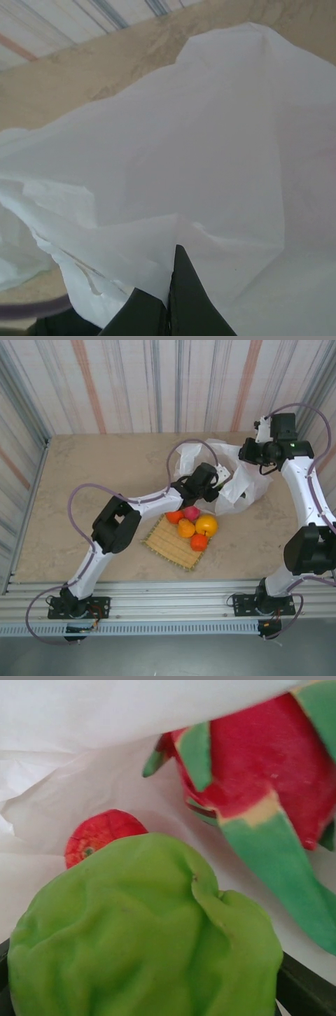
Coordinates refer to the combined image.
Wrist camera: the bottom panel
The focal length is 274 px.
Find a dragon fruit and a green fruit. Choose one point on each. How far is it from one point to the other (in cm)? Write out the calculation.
Dragon fruit: pixel (259, 771), depth: about 12.3 cm
Green fruit: pixel (143, 925), depth: about 7.1 cm
Difference across the image: about 7.7 cm
Depth difference = 12.3 - 7.1 = 5.2 cm
Distance = sqrt(difference across the image^2 + depth difference^2) = sqrt(7.7^2 + 5.2^2) = 9.3 cm
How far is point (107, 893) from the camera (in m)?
0.08
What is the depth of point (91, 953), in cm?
6.8
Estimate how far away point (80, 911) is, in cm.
7.7
